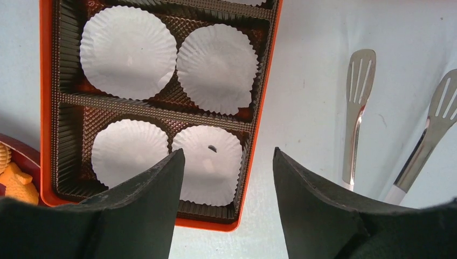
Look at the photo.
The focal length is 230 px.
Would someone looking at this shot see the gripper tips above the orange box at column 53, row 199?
yes
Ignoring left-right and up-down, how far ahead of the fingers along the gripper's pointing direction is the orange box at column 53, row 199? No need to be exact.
approximately 1 cm
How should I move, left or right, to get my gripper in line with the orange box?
left
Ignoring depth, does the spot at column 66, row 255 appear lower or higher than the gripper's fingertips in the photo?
lower
